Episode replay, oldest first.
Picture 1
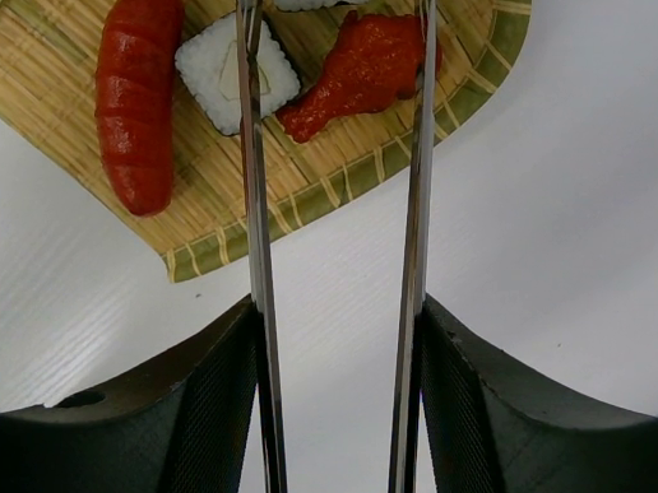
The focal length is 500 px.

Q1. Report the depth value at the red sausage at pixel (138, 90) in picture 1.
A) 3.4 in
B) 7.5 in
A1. B

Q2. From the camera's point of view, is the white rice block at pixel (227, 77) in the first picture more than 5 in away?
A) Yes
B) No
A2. A

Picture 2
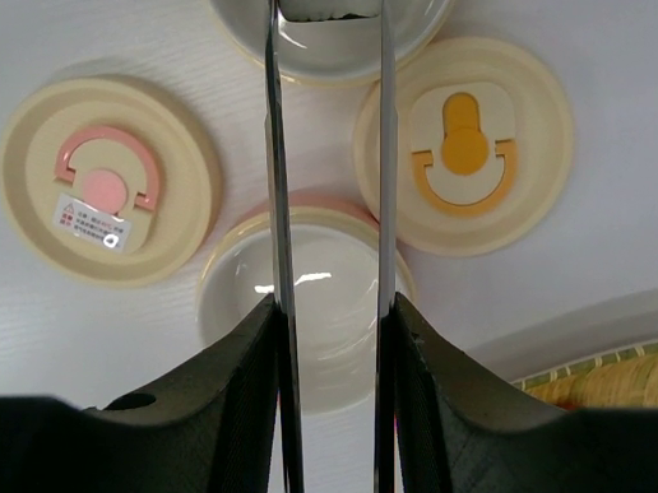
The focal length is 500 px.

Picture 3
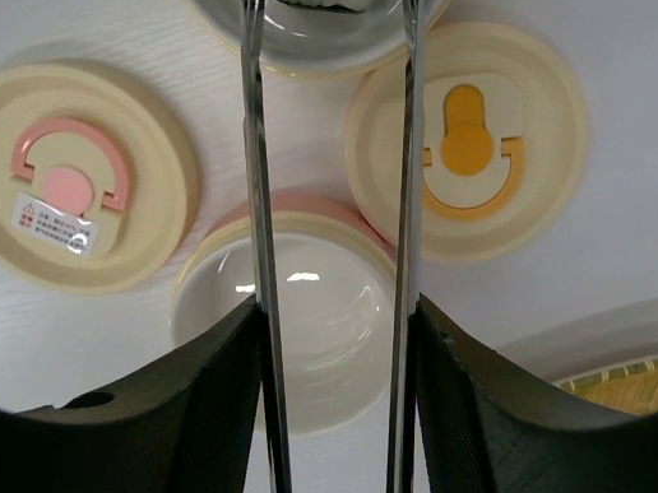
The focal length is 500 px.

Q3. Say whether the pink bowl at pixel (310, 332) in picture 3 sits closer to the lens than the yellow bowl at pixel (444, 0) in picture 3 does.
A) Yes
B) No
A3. B

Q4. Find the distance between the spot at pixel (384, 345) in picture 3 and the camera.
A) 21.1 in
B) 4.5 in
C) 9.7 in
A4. C

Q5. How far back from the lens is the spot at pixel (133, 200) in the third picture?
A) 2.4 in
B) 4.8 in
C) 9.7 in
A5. C

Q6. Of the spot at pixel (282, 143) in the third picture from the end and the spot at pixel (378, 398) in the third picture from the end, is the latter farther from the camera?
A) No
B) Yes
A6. B

